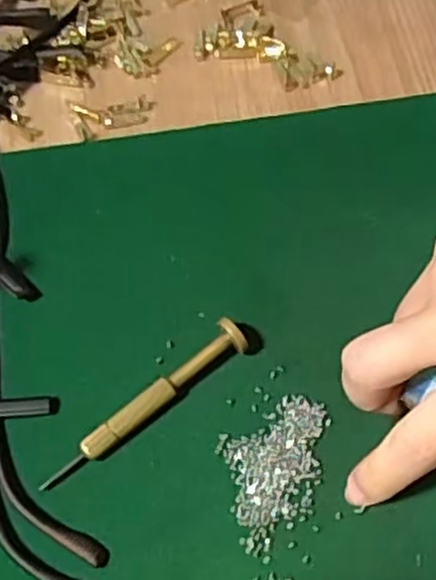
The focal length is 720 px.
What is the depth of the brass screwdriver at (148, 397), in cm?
27.3
